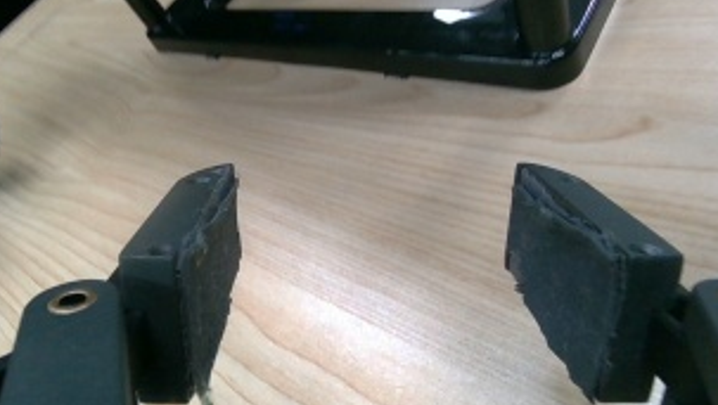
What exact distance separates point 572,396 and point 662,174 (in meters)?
0.070

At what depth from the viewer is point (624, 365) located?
74 millimetres

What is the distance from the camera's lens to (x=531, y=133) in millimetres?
178

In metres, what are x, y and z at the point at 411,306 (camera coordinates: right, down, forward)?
(0.016, 0.031, 0.159)

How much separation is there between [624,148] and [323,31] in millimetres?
144

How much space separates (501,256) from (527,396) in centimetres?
4.0

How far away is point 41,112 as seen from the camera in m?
0.350

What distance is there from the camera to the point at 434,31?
0.209 meters

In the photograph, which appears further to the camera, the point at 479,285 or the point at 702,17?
the point at 702,17

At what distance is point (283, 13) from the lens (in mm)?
269

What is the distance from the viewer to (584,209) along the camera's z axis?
0.263ft

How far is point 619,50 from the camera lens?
0.602 ft

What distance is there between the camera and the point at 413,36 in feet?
0.700

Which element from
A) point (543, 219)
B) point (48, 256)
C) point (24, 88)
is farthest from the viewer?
point (24, 88)

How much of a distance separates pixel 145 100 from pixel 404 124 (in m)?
0.176

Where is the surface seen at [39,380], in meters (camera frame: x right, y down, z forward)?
(-0.034, 0.019, 0.053)

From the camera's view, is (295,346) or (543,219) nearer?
(543,219)

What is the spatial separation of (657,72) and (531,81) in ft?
0.128

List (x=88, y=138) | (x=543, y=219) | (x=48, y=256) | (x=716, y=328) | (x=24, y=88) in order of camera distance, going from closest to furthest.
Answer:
(x=716, y=328) < (x=543, y=219) < (x=48, y=256) < (x=88, y=138) < (x=24, y=88)

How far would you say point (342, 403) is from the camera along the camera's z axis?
0.492 ft

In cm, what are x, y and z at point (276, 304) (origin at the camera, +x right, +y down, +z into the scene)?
(-2.9, 3.5, 17.9)

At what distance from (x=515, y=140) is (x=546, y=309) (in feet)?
0.329
